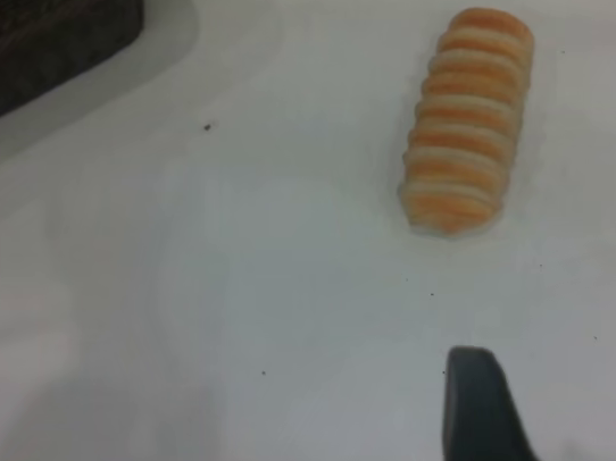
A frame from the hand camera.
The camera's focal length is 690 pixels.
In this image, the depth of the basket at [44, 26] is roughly 0.45 m.
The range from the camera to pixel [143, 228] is 0.46 m.
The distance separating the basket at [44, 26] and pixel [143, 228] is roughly 0.14 m.
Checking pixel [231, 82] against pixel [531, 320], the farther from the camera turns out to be pixel [231, 82].
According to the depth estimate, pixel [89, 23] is 0.47 m from the camera.
